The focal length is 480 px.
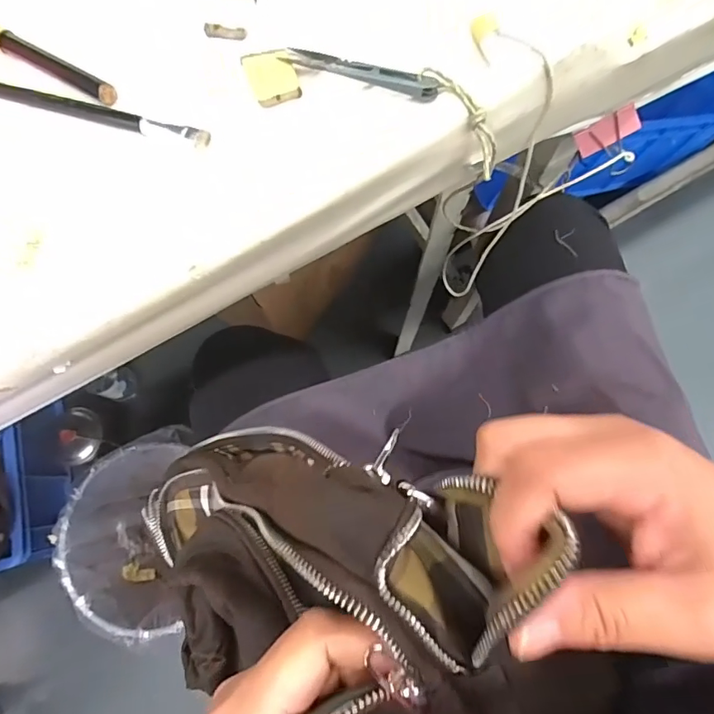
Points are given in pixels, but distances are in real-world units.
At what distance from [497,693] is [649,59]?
39.5 cm

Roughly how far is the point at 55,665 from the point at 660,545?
1283 millimetres

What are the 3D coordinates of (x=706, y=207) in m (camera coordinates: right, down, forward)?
(1.080, -0.464, 1.478)

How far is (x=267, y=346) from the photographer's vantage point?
1.781 ft

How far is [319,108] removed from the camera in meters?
0.31

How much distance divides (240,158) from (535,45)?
198 mm

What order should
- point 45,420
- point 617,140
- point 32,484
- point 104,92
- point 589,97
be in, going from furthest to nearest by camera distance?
1. point 45,420
2. point 32,484
3. point 617,140
4. point 589,97
5. point 104,92

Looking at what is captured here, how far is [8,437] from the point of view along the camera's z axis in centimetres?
85.4

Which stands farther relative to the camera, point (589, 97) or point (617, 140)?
point (617, 140)

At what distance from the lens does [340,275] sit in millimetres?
1007

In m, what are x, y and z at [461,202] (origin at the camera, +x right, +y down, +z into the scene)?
(0.106, -0.156, 0.485)

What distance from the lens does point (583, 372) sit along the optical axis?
1.258 feet

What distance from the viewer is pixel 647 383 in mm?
373

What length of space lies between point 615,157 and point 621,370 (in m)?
0.21

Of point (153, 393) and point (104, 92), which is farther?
point (153, 393)

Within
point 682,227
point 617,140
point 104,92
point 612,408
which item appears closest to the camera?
point 104,92

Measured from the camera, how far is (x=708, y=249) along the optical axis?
1541mm

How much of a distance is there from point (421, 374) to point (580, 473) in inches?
12.86

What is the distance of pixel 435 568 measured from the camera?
0.17 m

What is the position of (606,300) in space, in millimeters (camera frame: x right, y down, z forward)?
(212, -48, 407)

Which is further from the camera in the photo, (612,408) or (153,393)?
(153,393)

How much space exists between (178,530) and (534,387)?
298 mm

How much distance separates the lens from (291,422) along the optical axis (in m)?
0.45
